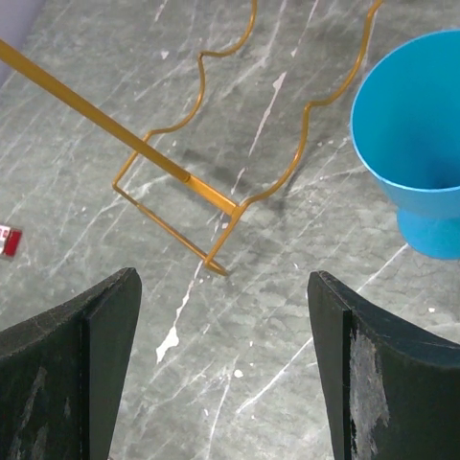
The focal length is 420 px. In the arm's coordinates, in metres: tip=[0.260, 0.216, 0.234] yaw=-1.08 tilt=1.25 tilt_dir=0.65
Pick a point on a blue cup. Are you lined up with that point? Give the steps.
Blue cup: at (448, 104)
Spot straight below the gripper: (349, 334)
Error right in the image ≈ 0.091 m
Error up in the image ≈ 0.115 m
Image right, in the arm's axes = (cos(yaw), sin(yaw)) = (cos(-1.08), sin(-1.08)) = (0.471, -0.882)
Image up, in the arm's axes = (-sin(yaw), cos(yaw)) = (0.882, 0.471)
Move = error right × image right + error up × image up = 0.091 × (0.471, -0.882) + 0.115 × (0.882, 0.471) = (0.144, -0.026) m
Goal = tip + move = (0.260, 0.216) + (0.144, -0.026) = (0.404, 0.190) m
Distance to move = √(0.144² + (-0.026)²) = 0.146 m
Lined up (within 0.02 m)? 0.146 ≥ 0.02, so no
